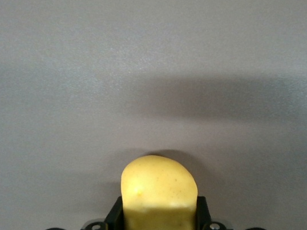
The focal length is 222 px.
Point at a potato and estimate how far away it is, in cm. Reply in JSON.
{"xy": [156, 186], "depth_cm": 13.2}
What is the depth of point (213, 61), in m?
0.145
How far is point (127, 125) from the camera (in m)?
0.155
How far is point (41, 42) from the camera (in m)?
0.146
